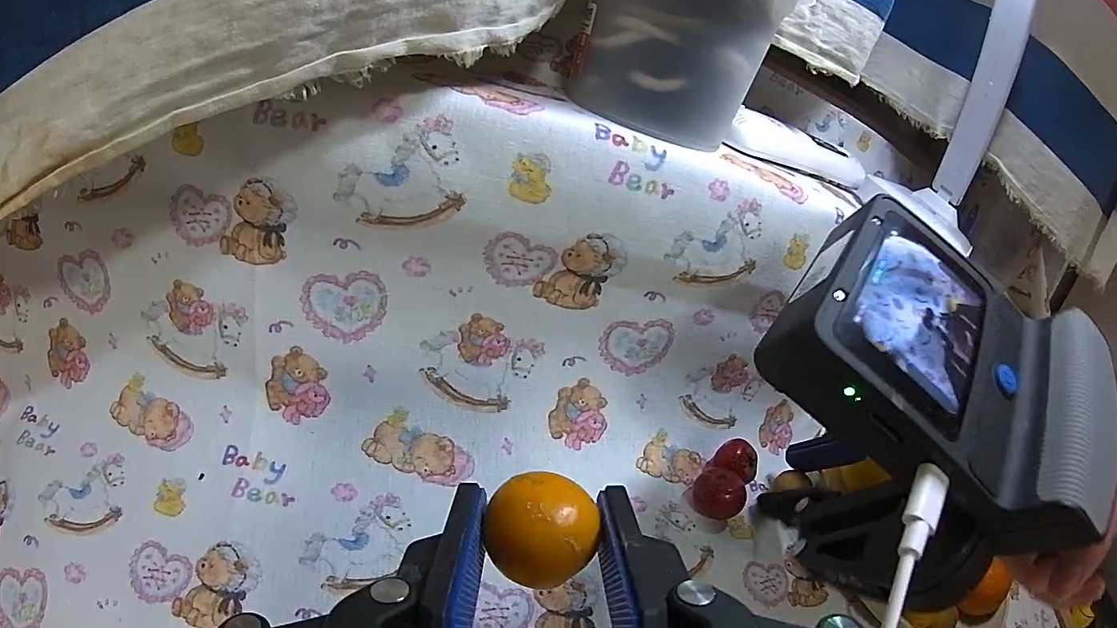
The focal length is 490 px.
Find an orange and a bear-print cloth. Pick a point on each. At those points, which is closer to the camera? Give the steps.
Orange: at (540, 528), depth ≈ 10.4 cm
Bear-print cloth: at (241, 373), depth ≈ 19.2 cm
Compare the depths: 10.4 < 19.2
Closer to the camera: orange
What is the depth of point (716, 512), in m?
0.217
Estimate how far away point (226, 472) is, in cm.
17.6
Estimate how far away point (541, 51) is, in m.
0.220
